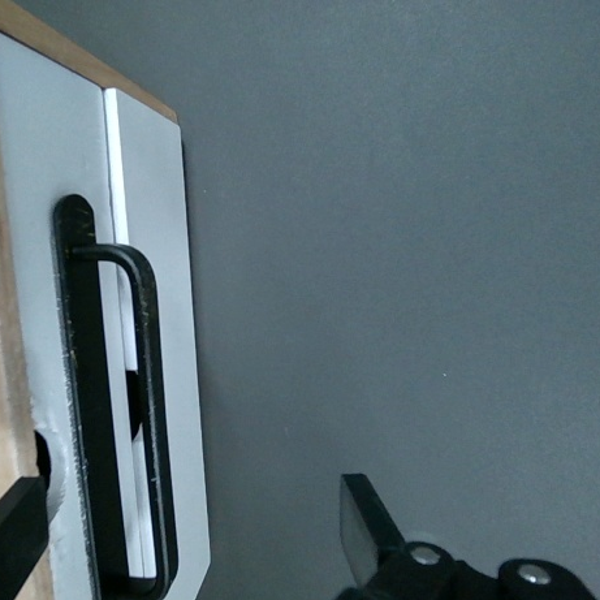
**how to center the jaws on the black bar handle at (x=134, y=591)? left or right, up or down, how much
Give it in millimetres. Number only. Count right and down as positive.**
[-33, 74]

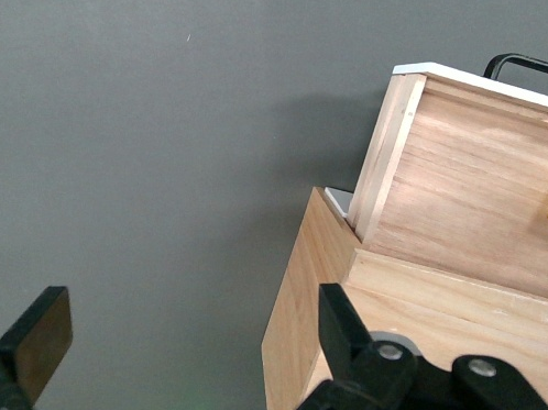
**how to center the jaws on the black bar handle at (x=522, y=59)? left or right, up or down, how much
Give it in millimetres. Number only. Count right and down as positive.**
[295, -129]

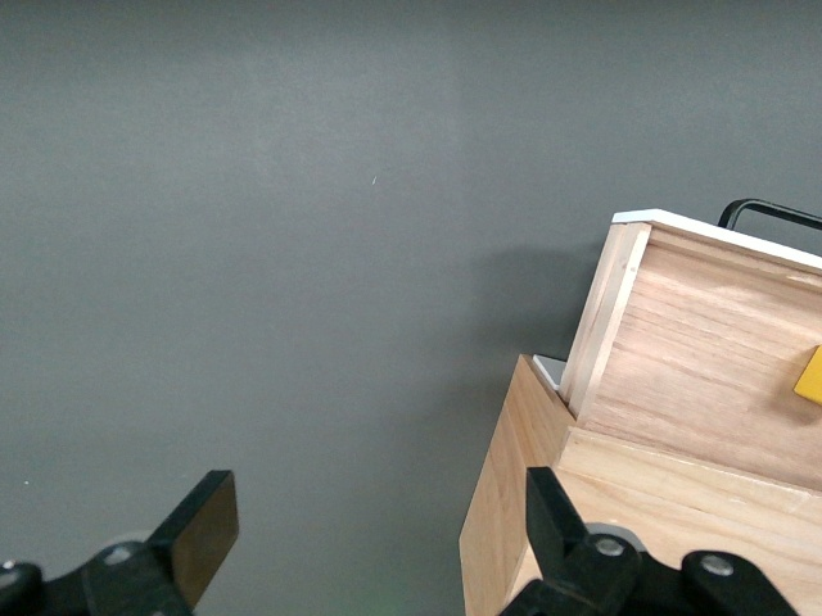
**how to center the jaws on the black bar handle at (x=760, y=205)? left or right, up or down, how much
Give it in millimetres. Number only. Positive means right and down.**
[292, -129]

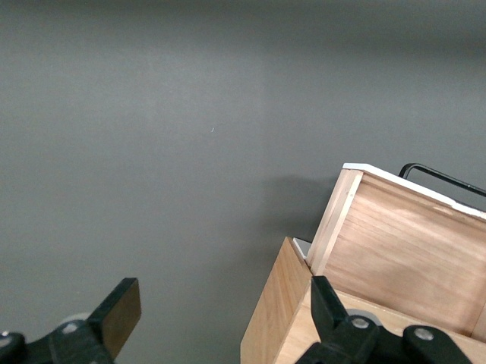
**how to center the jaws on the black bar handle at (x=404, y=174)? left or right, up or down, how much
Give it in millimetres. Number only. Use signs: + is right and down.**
[249, -55]

